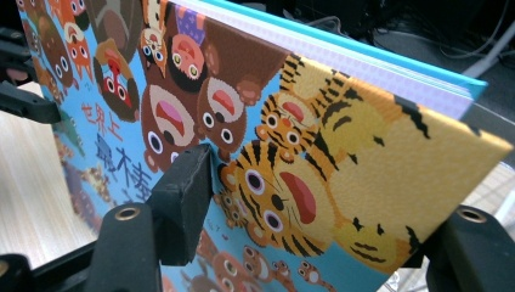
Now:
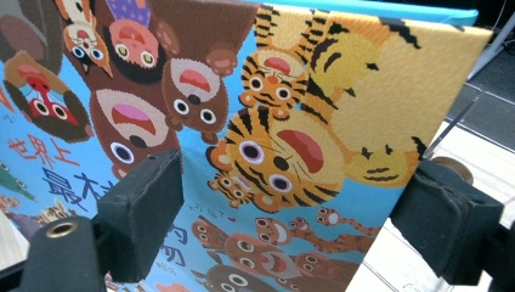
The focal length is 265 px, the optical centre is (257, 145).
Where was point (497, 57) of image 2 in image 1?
[492, 68]
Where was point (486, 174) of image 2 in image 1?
hidden
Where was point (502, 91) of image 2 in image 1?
[493, 102]
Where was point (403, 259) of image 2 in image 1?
hidden
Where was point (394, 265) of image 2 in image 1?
hidden
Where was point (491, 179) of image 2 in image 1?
hidden
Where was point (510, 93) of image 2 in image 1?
[501, 104]
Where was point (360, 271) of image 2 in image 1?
hidden
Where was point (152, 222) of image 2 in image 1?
on the gripper
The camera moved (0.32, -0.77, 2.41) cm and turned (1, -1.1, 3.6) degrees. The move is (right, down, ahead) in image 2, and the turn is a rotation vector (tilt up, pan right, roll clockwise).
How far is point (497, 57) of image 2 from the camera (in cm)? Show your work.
Match in image 1: (492, 68)
Lens distortion: small
Corrected for the turn = (492, 68) rotated by (-1, 1.1, -3.6) degrees = (495, 57)
Parallax in x = 495 − 497 = -2 px, too small to triangulate
Estimated depth ≈ 153.9 cm
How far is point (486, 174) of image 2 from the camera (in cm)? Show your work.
Match in image 1: hidden, so can't triangulate
Estimated depth ≈ 31.8 cm
